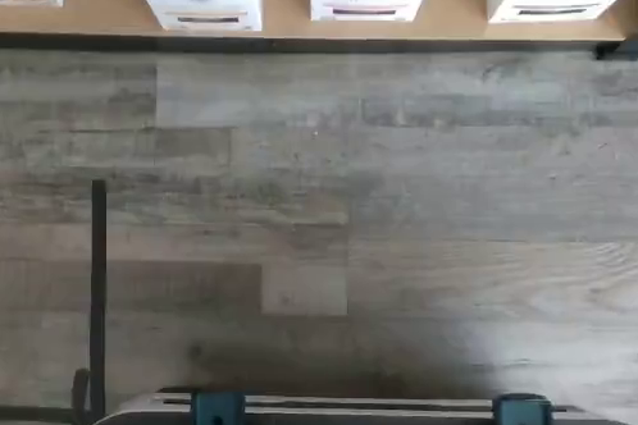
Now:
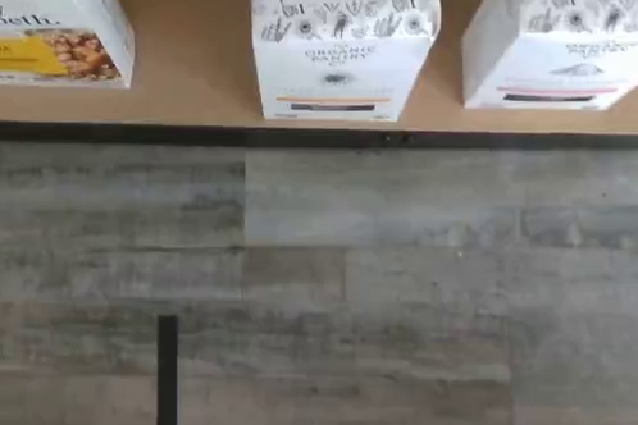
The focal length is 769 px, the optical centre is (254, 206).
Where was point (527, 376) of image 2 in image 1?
[359, 220]
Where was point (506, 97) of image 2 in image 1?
[334, 12]
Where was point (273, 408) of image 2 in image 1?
[176, 246]
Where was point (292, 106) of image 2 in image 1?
[178, 19]
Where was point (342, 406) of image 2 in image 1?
[226, 243]
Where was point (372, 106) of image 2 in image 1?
[236, 19]
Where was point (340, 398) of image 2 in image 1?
[224, 238]
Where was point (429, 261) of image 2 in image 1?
[292, 138]
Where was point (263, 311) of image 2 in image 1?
[169, 176]
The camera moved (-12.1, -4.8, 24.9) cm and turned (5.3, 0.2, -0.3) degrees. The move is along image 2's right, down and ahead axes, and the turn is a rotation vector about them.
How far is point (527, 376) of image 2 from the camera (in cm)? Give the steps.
Same point in image 1: (359, 220)
Lens distortion: small
Without the rotation = (359, 220) rotated by (-5.3, -0.2, 0.3) degrees = (357, 292)
Disparity in x = 357 - 527 = -170 px
Pixels from centre = 357 - 254 = 103 px
Depth = (focal length · move right - pixels from centre · move ahead) / disparity = (769 · (-12.1) - 103 · 24.9) / (-170) = (-9304.9 - 2564.7) / (-170) = -11869.6 / (-170) = 69.8 cm
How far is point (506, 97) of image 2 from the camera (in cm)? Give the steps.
Same point in image 1: (334, 12)
Lens distortion: small
Without the rotation = (334, 12) rotated by (-5.3, -0.2, 0.3) degrees = (331, 87)
Disparity in x = 331 - 506 = -175 px
Pixels from centre = 331 - 254 = 77 px
Depth = (focal length · move right - pixels from centre · move ahead) / disparity = (769 · (-12.1) - 77 · 24.9) / (-175) = (-9304.9 - 1917.3) / (-175) = -11222.2 / (-175) = 64.1 cm
